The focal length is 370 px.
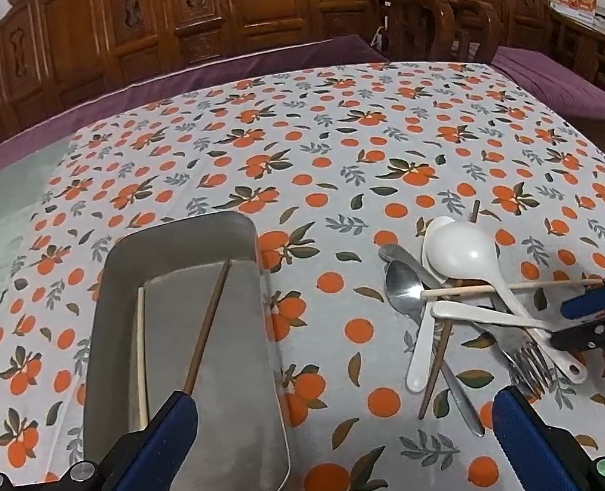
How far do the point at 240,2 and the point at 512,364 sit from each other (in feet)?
4.235

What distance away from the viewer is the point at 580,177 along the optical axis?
0.375 meters

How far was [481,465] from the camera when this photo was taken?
0.179 m

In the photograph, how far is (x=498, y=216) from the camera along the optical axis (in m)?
0.330

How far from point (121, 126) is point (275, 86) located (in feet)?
0.906

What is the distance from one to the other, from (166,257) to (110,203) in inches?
6.91

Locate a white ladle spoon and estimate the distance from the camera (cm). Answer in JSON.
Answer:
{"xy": [466, 250], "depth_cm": 26.6}

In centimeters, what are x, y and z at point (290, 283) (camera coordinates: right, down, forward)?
(-0.9, 3.0, 29.5)

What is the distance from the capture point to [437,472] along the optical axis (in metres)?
0.181

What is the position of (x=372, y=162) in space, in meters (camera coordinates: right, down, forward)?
(0.077, -0.096, 0.406)

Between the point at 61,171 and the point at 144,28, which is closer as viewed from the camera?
the point at 61,171

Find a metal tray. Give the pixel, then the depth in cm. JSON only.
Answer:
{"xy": [189, 359], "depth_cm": 25.3}

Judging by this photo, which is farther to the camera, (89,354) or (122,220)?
(122,220)

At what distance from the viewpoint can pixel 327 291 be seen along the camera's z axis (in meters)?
0.286

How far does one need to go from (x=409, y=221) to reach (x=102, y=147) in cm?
48.9

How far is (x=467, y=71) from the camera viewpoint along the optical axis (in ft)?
2.070

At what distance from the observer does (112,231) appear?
369 millimetres

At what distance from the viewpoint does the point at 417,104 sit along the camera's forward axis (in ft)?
1.672

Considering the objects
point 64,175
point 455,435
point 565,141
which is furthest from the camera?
point 64,175
